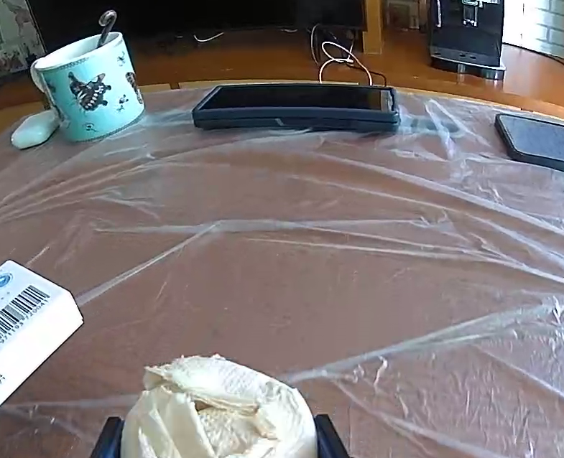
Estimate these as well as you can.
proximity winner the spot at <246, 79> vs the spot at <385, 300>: The spot at <385, 300>.
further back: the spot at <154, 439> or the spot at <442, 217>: The spot at <442, 217>.
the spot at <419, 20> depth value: 147.0 centimetres.
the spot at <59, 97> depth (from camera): 33.7 centimetres.
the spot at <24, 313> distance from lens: 14.1 centimetres.
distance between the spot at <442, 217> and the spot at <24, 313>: 21.6 centimetres.
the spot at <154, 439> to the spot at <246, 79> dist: 128.6 centimetres.
